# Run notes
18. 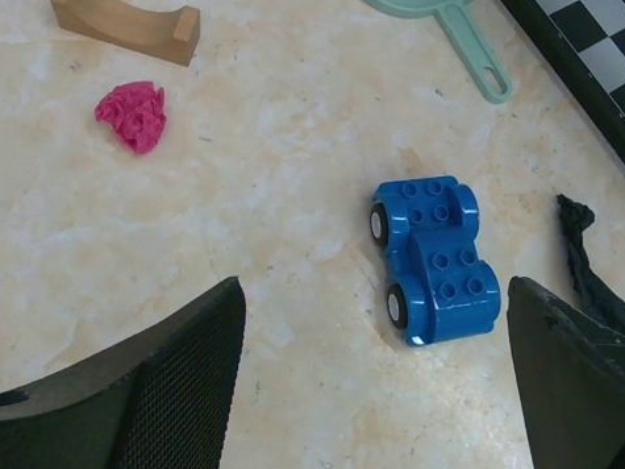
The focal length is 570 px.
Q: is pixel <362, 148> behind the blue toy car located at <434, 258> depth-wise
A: yes
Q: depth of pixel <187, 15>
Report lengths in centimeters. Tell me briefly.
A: Roughly 33.3 centimeters from the viewpoint.
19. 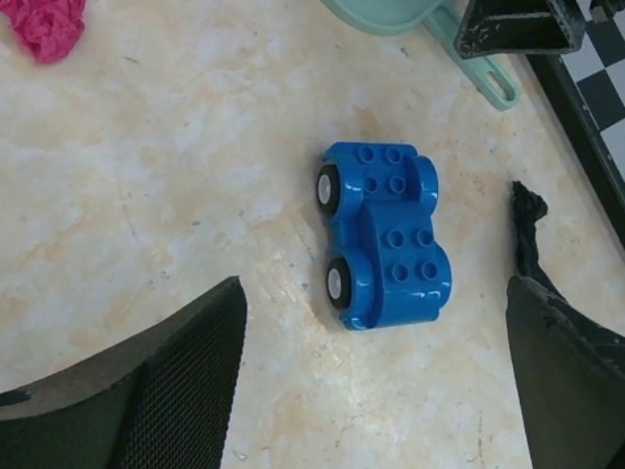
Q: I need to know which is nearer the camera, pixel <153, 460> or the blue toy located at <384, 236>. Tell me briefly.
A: Pixel <153, 460>, by the look of it.
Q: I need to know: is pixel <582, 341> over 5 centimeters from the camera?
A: yes
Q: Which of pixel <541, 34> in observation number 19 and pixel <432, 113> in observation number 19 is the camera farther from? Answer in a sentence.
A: Pixel <432, 113> in observation number 19 is further.
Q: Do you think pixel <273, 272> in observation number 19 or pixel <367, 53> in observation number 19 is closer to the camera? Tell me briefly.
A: Pixel <273, 272> in observation number 19.
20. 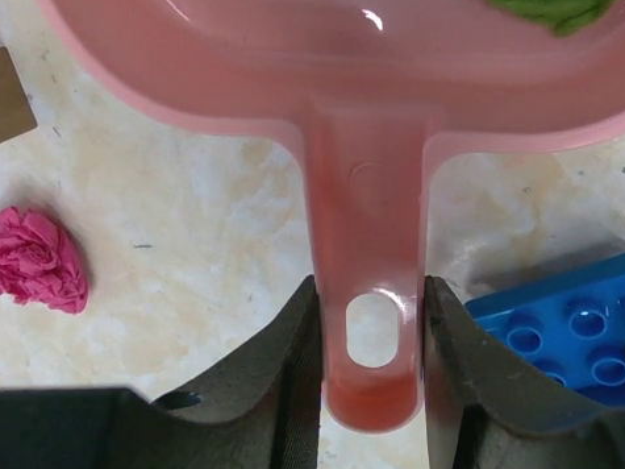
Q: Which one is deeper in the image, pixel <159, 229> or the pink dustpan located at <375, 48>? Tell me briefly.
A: Pixel <159, 229>, I'd say.
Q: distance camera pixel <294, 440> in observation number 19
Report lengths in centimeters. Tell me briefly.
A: 27.2 centimeters from the camera.
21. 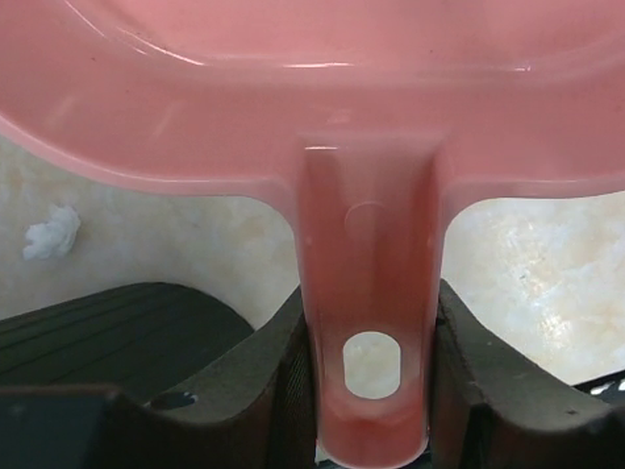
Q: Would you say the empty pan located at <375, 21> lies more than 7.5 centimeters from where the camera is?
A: yes
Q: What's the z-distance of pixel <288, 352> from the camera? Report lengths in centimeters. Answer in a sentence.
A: It's 9.7 centimeters away.
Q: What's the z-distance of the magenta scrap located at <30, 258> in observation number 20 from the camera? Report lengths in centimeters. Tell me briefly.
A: 19.2 centimeters or so.
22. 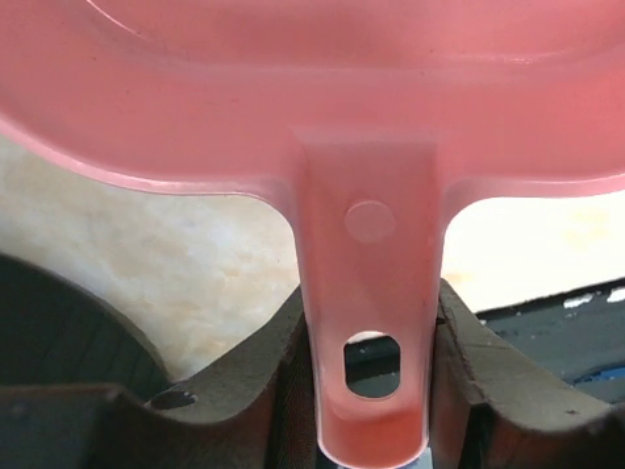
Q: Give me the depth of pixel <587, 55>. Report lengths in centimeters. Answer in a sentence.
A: It's about 10.4 centimeters away.
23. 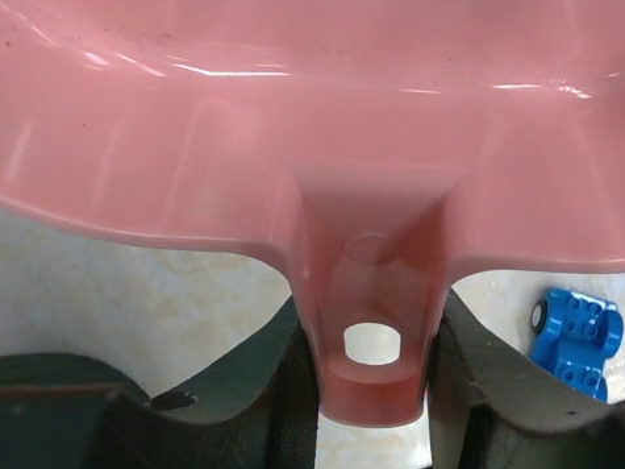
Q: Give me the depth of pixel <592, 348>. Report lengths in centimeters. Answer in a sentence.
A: Its depth is about 38.1 centimeters.
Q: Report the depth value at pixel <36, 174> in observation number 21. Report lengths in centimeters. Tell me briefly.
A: 41.2 centimeters, roughly.
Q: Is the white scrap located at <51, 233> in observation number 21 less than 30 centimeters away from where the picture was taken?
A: no
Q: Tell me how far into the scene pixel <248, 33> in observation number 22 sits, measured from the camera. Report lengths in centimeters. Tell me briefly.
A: Estimated at 11.3 centimeters.
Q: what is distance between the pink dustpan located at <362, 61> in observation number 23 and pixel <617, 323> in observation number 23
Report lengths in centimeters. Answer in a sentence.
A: It's about 36.2 centimeters.
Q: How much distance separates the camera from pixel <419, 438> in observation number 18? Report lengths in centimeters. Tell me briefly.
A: About 30.7 centimeters.
